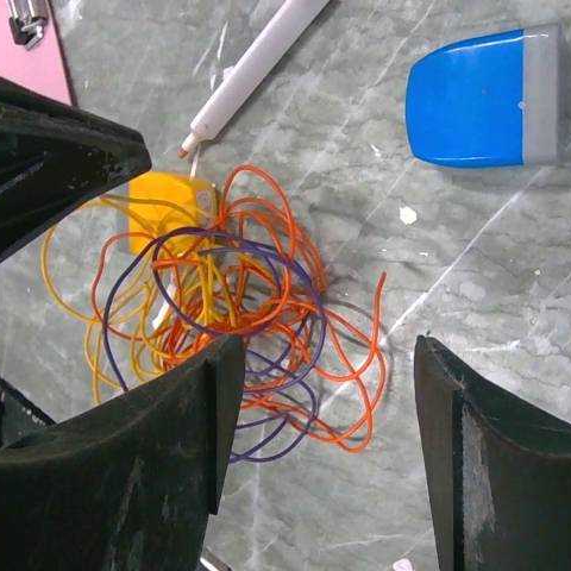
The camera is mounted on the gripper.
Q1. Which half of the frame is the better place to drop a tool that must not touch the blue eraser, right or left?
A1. left

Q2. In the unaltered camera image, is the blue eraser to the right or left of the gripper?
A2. right

